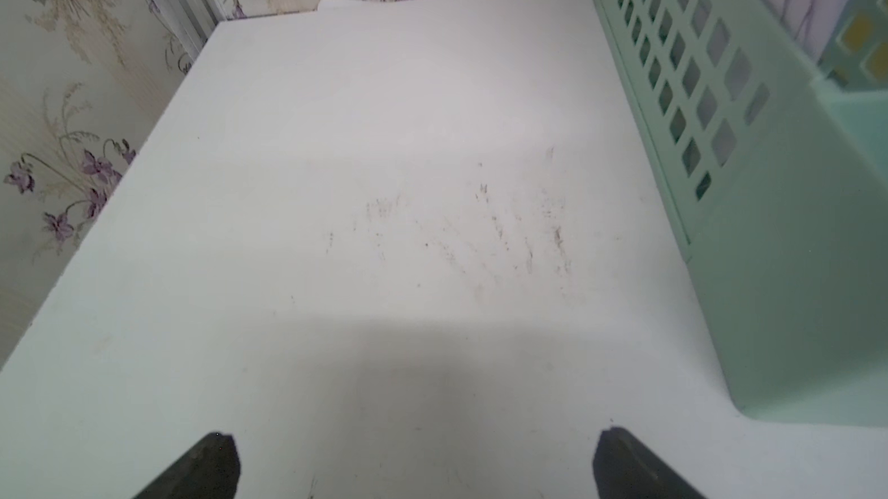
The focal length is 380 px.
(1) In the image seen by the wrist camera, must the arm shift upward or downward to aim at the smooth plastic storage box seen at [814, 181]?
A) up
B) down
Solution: A
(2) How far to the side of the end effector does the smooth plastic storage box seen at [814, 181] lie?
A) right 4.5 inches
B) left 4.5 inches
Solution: A
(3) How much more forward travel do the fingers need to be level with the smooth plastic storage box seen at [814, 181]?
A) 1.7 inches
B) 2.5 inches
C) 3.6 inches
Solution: A
